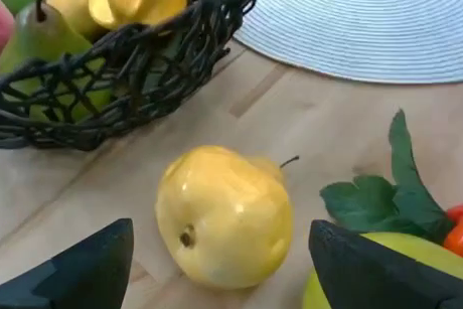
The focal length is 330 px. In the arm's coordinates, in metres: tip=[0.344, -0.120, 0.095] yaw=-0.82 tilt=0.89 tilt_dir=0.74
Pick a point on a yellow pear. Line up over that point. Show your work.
Yellow pear: at (226, 228)
Where the gripper would land: (212, 279)
Error right in the picture ~ 0.007 m
Error up in the picture ~ 0.019 m
Picture right, in the arm's axes = (cos(yaw), sin(yaw)) = (cos(-0.82), sin(-0.82)) = (0.682, -0.731)
Picture up, in the arm's axes = (-sin(yaw), cos(yaw)) = (0.731, 0.682)
Move = error right * picture right + error up * picture up = 0.007 * (0.682, -0.731) + 0.019 * (0.731, 0.682) = (0.019, 0.008) m
Goal = tip + move = (0.344, -0.120) + (0.019, 0.008) = (0.363, -0.112) m
Distance to move = sqrt(0.019**2 + 0.008**2) = 0.021 m
Lined up to begin with (within 0.02 m)? 0.021 >= 0.02, so no
